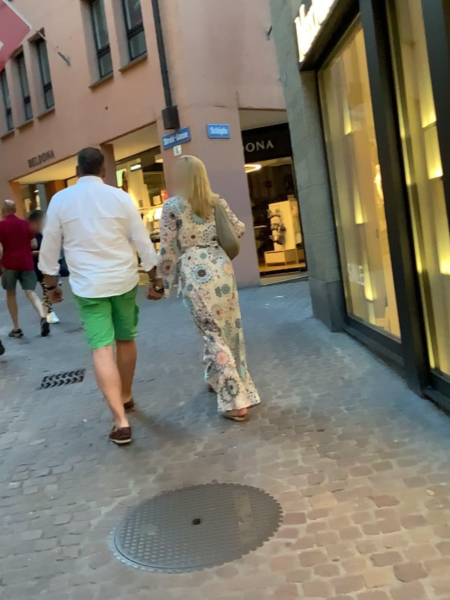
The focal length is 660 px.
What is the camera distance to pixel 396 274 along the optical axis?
13.5 ft

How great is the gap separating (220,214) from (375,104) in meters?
1.16

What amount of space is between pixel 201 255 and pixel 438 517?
213cm

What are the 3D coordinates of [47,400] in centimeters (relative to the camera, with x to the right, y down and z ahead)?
(-133, 75, 501)

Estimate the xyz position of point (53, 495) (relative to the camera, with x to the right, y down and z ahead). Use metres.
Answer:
(-0.84, 0.96, 3.33)

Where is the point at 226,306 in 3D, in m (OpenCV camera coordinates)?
(0.01, 0.04, 4.18)

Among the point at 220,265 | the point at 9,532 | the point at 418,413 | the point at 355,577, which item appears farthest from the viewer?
the point at 220,265

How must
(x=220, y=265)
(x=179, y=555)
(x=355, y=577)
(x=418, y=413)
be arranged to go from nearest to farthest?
(x=355, y=577) < (x=179, y=555) < (x=418, y=413) < (x=220, y=265)

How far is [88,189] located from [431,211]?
204 centimetres

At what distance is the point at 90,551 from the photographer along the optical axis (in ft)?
9.00

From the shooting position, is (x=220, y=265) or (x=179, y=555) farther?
(x=220, y=265)

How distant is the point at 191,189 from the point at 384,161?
1188 millimetres

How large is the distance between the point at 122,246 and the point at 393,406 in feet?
6.04

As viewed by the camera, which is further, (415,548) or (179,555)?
(179,555)

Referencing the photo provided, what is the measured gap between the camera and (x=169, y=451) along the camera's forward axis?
3.73 meters

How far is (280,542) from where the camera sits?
262 centimetres

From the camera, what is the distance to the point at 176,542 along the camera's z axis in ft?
8.95

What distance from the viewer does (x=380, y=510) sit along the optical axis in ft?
8.94

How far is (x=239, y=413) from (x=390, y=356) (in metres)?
1.35

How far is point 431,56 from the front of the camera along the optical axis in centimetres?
291

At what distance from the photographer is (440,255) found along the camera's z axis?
12.3ft

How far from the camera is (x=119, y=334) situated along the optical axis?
4.10 meters

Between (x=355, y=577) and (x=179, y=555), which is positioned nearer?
(x=355, y=577)
